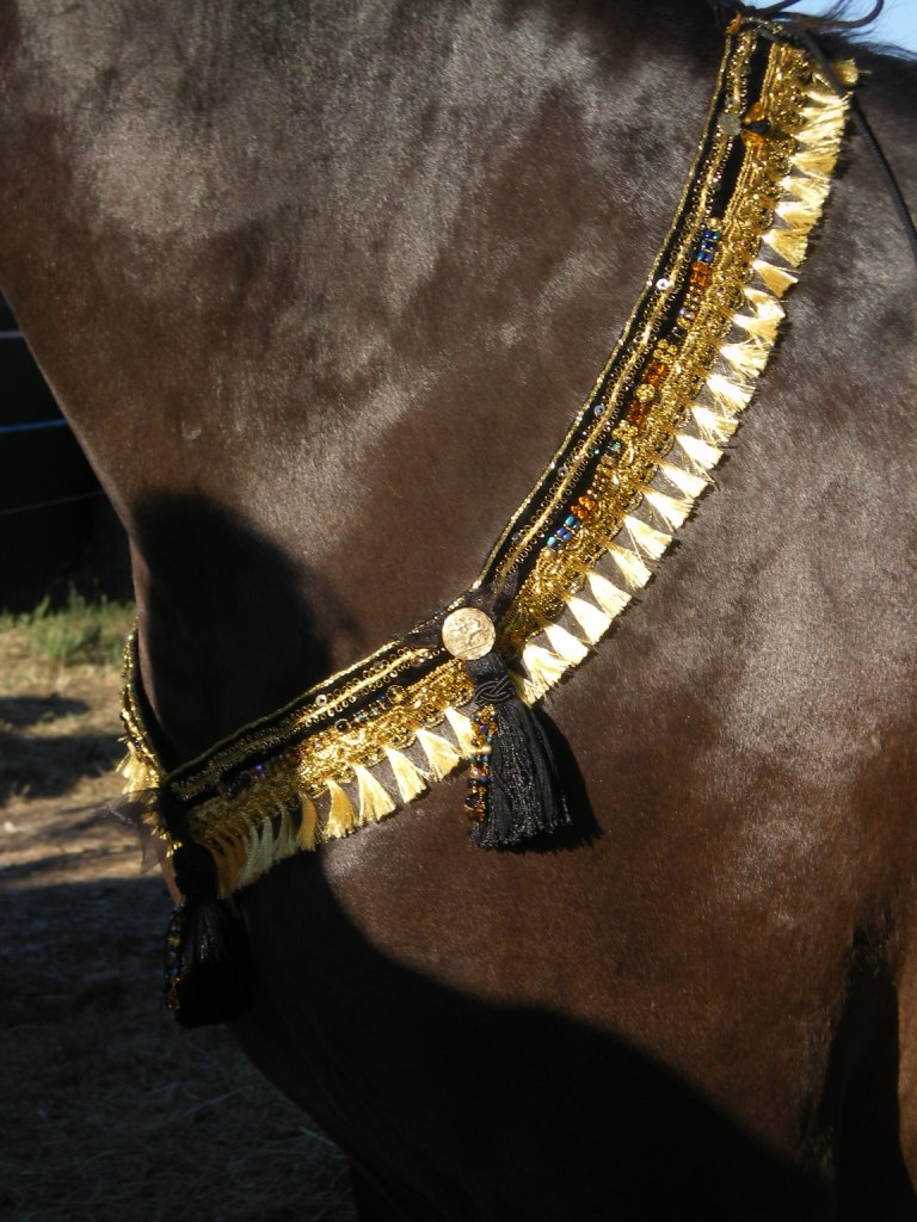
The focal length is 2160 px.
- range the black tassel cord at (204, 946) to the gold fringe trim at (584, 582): 36 cm
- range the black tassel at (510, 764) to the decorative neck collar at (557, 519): 16 cm
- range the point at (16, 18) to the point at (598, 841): 64 cm
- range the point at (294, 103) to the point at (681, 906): 56 cm
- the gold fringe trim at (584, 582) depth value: 136 cm
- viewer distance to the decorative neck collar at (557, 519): 136 cm
